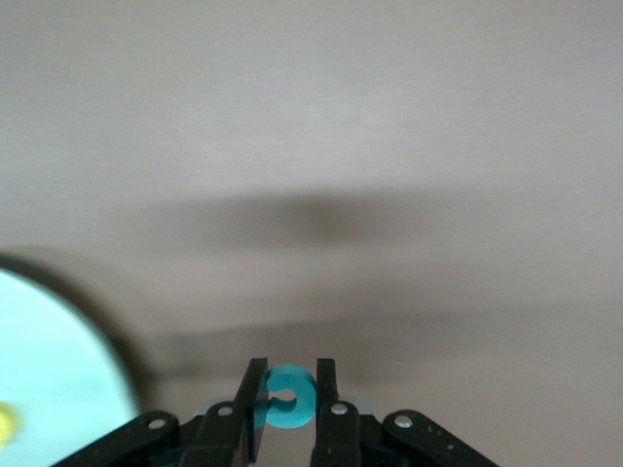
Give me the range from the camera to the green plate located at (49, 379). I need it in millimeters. Along the camera's viewing axis, the green plate located at (49, 379) is 213 mm out.
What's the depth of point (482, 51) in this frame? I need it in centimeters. The distance from the camera to point (482, 51) is 18.9 cm.
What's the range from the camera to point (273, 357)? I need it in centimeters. Point (273, 357) lies at roughly 21.8 cm from the camera.
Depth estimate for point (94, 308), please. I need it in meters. In camera coordinates, point (94, 308) has a depth of 0.212 m.
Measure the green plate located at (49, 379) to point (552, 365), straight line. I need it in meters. The direct distance between the green plate located at (49, 379) and point (552, 365) works out to 0.290 m.
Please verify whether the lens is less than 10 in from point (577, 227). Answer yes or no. Yes
